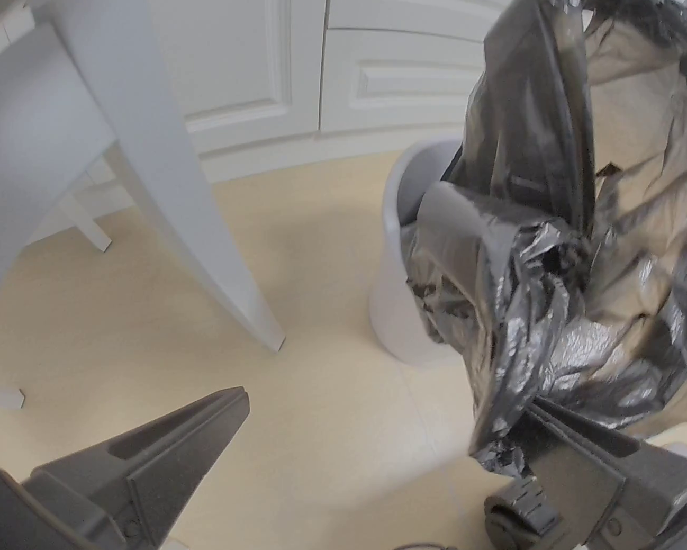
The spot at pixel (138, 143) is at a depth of 2.7 inches.
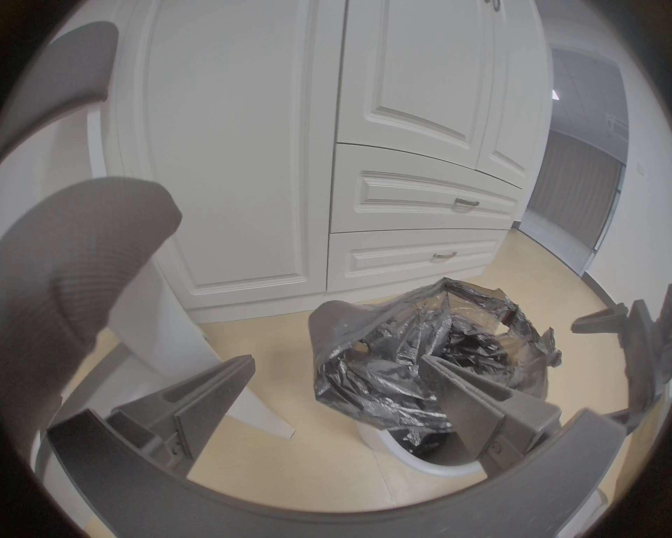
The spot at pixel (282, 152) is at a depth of 10.5 inches.
